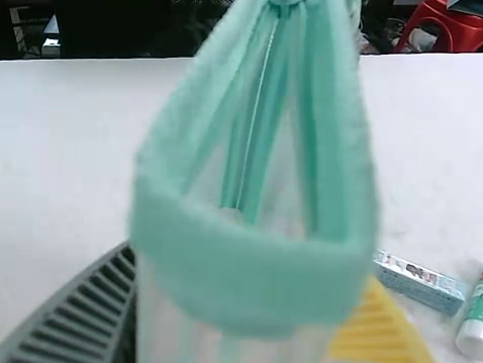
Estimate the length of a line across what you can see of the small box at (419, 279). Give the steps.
Physical size ≈ 2.0 cm
Edge pixels: (412, 298), (424, 267)
Size in the image = √((424 - 412)² + (298 - 267)²) = 33 px
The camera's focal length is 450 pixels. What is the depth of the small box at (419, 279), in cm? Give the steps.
Distance from the camera = focal length · physical size / size in the image = 450 · 2.0 / 33 = 27.3 cm
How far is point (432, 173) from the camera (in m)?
0.373
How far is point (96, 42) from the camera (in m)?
0.658
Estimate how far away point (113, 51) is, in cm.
66.3
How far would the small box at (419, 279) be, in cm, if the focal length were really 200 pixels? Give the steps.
Distance from the camera = focal length · physical size / size in the image = 200 · 2.0 / 33 = 12.1 cm
